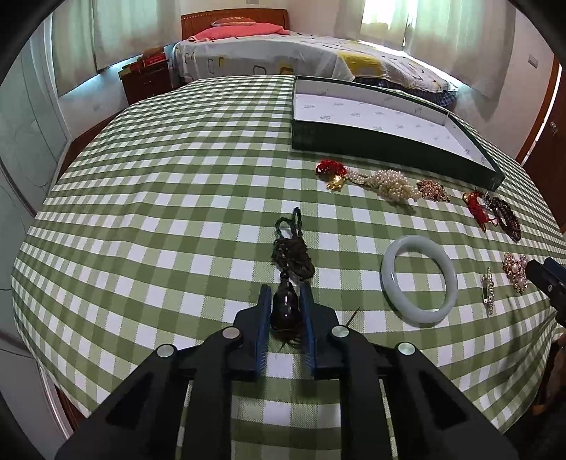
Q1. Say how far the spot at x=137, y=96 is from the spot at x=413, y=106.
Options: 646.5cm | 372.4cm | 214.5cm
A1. 214.5cm

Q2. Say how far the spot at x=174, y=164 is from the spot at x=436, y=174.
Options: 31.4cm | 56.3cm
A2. 31.4cm

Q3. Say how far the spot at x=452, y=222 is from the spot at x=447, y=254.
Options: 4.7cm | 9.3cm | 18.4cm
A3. 4.7cm

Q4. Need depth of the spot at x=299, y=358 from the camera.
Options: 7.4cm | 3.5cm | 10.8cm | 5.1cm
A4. 10.8cm

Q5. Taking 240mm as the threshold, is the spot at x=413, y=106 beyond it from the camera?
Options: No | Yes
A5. Yes

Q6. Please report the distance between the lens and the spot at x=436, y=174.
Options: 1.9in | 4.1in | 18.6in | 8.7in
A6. 8.7in

